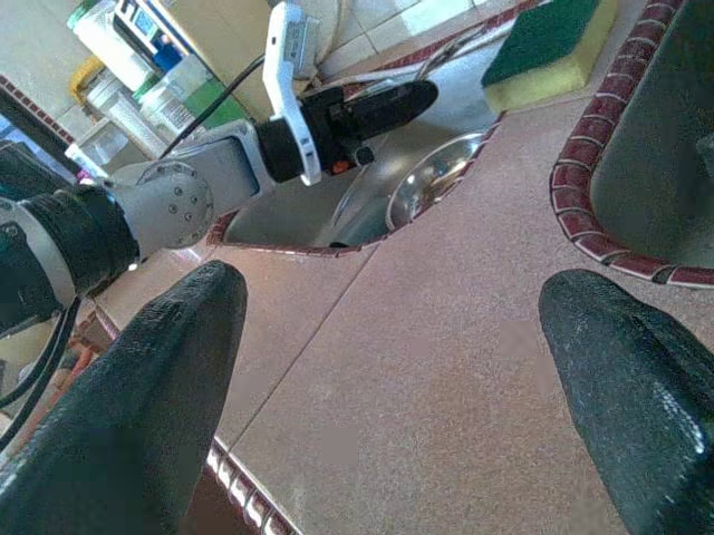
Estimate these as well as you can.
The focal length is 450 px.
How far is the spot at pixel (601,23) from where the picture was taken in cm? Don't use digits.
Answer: Twenty-nine centimetres.
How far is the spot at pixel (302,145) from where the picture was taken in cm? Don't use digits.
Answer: Thirty-two centimetres.
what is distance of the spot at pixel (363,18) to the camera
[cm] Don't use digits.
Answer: Sixty-six centimetres.
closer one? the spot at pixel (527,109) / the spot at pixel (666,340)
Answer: The spot at pixel (666,340).
